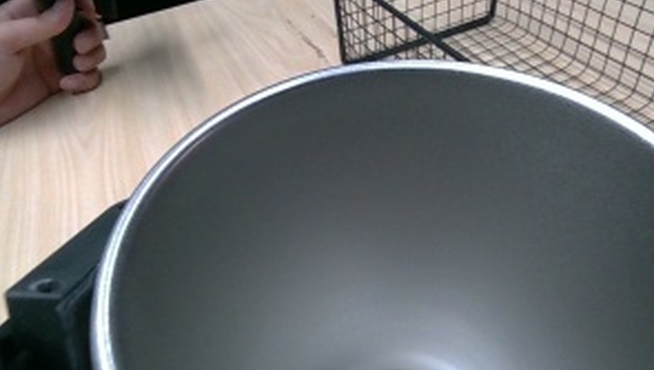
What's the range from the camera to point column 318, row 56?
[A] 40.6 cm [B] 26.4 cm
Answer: [A] 40.6 cm
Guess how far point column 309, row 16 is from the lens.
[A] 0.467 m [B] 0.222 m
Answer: [A] 0.467 m
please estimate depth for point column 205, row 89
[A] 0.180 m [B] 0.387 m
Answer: [B] 0.387 m
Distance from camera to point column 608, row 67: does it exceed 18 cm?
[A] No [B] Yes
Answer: [B] Yes
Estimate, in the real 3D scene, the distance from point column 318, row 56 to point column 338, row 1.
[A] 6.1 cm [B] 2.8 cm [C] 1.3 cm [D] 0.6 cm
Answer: [A] 6.1 cm
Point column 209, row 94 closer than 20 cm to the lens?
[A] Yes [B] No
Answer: [B] No
